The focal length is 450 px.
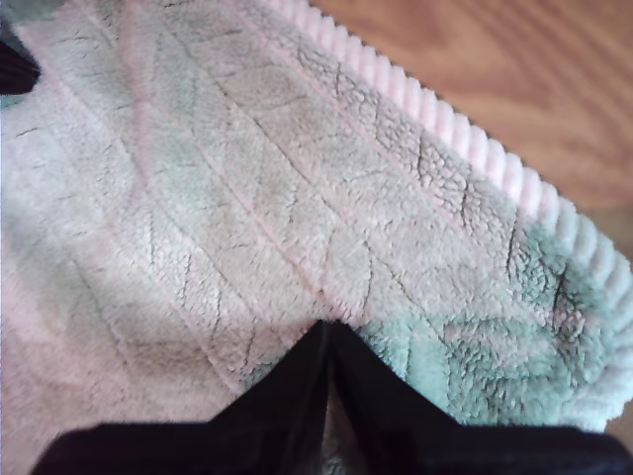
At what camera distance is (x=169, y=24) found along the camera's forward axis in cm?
16.2

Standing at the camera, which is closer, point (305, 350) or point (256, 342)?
point (305, 350)

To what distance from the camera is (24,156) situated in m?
0.172

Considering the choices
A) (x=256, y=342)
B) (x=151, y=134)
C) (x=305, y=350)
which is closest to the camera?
(x=305, y=350)

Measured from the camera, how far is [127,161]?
15.9 cm

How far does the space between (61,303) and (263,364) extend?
0.263 feet

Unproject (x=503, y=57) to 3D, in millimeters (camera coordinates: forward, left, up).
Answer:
(128, -51, 52)

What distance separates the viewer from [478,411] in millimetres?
116

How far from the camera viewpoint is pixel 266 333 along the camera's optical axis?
136 millimetres

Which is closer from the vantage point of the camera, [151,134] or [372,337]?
[372,337]

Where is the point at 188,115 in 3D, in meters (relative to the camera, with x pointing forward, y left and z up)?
(0.154, 0.046, 0.043)

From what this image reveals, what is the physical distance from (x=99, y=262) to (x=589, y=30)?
0.168 metres

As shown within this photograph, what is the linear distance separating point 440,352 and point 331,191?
5.6 centimetres

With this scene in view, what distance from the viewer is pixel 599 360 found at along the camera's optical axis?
110mm

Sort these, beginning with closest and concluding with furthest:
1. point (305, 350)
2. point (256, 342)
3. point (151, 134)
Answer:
point (305, 350) → point (256, 342) → point (151, 134)

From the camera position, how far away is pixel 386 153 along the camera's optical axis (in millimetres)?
133

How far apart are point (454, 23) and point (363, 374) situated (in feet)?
0.345

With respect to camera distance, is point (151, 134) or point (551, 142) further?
point (151, 134)

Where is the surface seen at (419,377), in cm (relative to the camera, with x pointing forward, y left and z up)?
(12.1, -2.6, -3.7)

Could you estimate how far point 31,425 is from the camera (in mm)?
158

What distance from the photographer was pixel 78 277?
0.159 metres

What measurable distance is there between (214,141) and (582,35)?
113 millimetres

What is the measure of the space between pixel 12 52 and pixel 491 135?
6.99 inches
